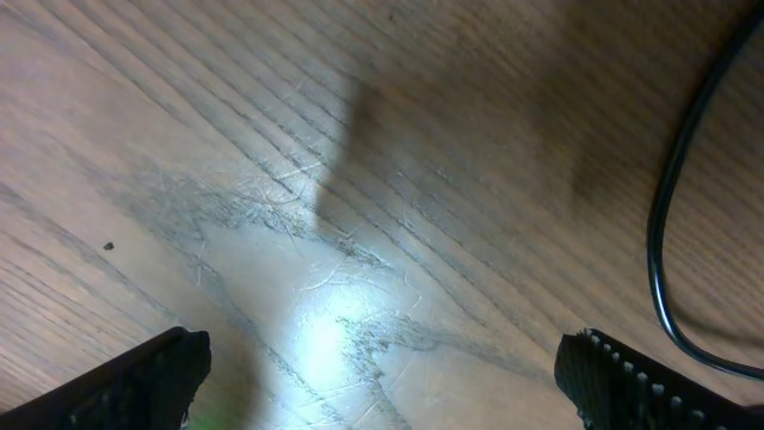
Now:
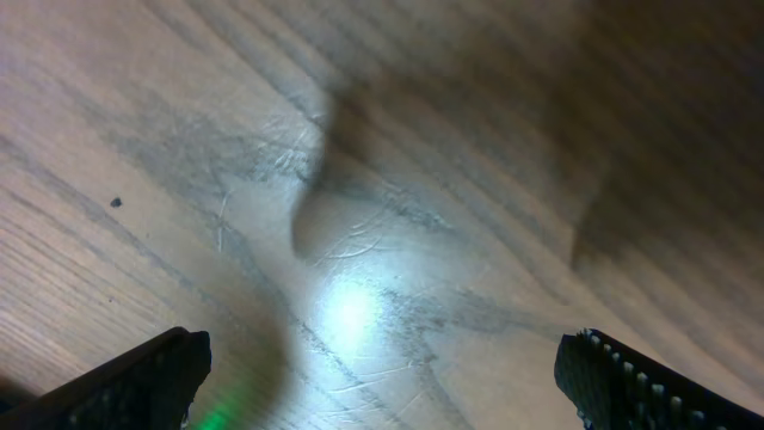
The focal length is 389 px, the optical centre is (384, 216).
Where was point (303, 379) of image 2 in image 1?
[271, 397]
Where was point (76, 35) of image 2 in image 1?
[83, 112]
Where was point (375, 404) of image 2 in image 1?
[334, 418]
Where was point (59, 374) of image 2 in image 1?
hidden
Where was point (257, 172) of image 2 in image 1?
[231, 221]
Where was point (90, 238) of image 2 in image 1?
[83, 276]
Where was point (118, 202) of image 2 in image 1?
[111, 246]
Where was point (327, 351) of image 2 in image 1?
[291, 372]
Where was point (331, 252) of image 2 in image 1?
[293, 286]
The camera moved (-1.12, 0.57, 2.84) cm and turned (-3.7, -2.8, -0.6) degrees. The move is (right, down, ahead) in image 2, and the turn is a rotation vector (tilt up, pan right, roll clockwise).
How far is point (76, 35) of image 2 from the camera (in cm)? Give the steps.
In image 1: (83, 112)
Lens distortion: small
Corrected for the turn = (83, 112) rotated by (3.7, 2.8, 0.6) degrees = (108, 86)
Shift in y = 86 - 35 = 51 px
Pixels from centre = 86 - 216 = -130 px
Depth = (focal length × move down - pixels from centre × move ahead) / shift = (389 × 0.57 - (-130) × 2.84) / 51 = (221.73 - (-369.2)) / 51 = 590.93 / 51 = 11.6 cm
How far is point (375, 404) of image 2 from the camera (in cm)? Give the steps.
In image 1: (334, 418)
Lens distortion: small
Corrected for the turn = (334, 418) rotated by (3.7, 2.8, 0.6) degrees = (353, 386)
Shift in x = 353 - 375 = -22 px
Pixels from centre = 353 - 384 = -31 px
Depth = (focal length × move right - pixels from centre × move ahead) / shift = (389 × (-1.12) - (-31) × 2.84) / (-22) = (-435.68 - (-88.04)) / (-22) = -347.64 / (-22) = 15.8 cm
